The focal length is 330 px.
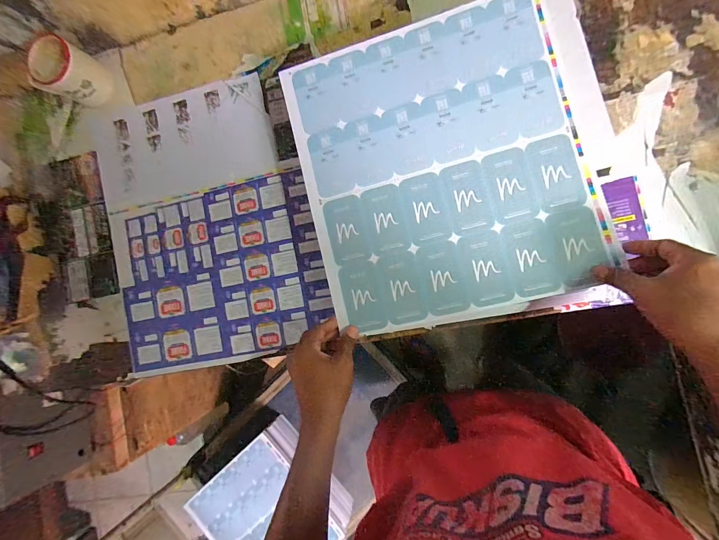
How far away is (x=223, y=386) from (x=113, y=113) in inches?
44.98

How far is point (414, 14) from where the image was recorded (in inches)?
21.13

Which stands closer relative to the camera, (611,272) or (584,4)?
(611,272)

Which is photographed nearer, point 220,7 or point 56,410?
point 220,7

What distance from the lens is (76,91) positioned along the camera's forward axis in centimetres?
56.2

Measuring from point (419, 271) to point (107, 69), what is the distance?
2.158 ft

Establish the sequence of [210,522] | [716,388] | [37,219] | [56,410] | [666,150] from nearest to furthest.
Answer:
[716,388] < [666,150] < [37,219] < [56,410] < [210,522]

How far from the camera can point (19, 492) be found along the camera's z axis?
75.0cm

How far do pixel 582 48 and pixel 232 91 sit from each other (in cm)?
56.3

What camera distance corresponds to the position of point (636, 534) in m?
0.245

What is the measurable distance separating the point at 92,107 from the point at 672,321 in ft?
3.015

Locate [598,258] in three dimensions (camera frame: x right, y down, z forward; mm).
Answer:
(287, -14, 401)

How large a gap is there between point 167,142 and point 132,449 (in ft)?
2.871

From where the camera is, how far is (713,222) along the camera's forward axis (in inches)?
17.83

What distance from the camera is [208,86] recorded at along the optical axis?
59.2 centimetres

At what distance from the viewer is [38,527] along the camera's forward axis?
1392 mm

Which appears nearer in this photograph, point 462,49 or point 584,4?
point 462,49

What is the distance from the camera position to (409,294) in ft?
1.476

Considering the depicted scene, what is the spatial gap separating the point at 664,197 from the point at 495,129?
0.869 ft

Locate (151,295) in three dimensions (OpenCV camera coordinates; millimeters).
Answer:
(-381, 47, 611)

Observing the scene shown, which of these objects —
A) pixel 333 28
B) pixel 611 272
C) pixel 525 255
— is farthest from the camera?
pixel 333 28

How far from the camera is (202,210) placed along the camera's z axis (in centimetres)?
59.6

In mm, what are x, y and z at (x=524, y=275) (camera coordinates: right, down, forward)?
(209, 7, 420)
